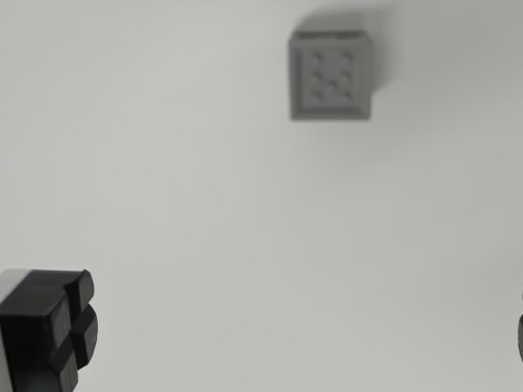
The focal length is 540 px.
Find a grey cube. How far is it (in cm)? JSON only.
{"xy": [330, 63], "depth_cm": 35.5}
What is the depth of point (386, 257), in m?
0.451
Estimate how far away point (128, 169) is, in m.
0.434
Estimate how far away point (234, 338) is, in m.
0.479
